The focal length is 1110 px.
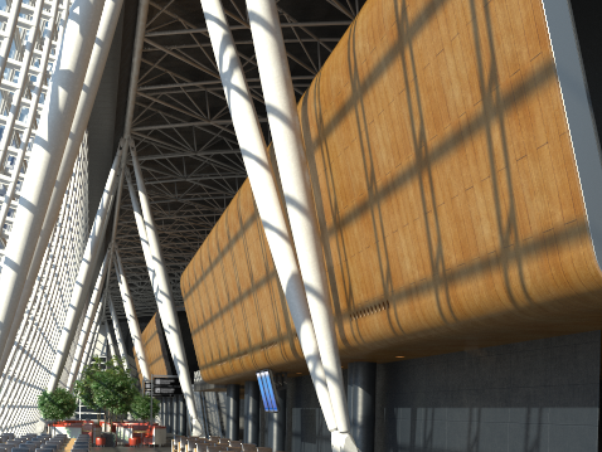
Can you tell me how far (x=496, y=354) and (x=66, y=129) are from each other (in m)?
8.78

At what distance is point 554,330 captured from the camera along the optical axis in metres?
15.5

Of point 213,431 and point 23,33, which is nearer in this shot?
point 23,33

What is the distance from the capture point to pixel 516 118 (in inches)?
497

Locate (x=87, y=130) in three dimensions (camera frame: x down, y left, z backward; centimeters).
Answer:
(-409, 934, -4994)

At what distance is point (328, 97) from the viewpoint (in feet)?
65.8

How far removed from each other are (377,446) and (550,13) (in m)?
16.2

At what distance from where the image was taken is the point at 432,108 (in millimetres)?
15120

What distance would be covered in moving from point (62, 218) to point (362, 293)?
2040 centimetres

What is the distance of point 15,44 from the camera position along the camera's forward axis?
25009 mm

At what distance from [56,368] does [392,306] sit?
122ft

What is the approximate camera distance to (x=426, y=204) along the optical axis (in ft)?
52.5

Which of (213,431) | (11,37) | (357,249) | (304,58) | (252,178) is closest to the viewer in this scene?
(11,37)

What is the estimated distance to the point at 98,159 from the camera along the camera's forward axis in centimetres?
5581

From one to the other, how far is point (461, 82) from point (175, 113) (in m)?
46.2

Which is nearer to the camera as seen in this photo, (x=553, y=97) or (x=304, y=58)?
(x=553, y=97)

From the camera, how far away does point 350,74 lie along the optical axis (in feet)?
60.6

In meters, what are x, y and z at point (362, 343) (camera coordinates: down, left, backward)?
(2.23, -1.17, -21.30)

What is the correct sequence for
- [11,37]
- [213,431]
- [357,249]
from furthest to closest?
[213,431], [357,249], [11,37]

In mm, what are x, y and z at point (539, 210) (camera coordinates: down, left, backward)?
(-144, -2595, -12419)

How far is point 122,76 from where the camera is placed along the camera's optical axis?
43.2 m

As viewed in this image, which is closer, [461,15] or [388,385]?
[461,15]

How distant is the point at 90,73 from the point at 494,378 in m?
11.4
